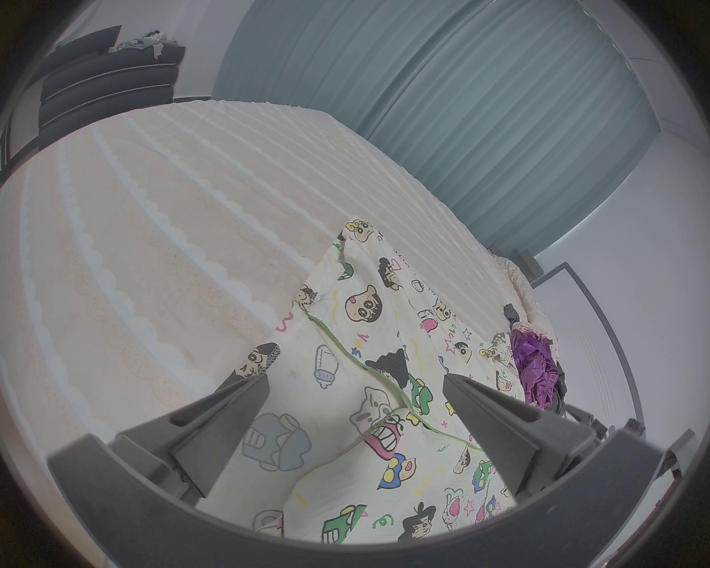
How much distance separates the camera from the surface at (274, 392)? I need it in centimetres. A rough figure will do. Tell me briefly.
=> It's roughly 12 centimeters from the lens.
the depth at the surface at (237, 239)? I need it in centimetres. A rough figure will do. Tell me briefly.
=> That's 18 centimeters.
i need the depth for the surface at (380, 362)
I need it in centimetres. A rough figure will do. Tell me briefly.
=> The depth is 18 centimeters.
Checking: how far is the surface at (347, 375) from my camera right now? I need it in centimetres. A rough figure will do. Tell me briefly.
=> About 16 centimeters.
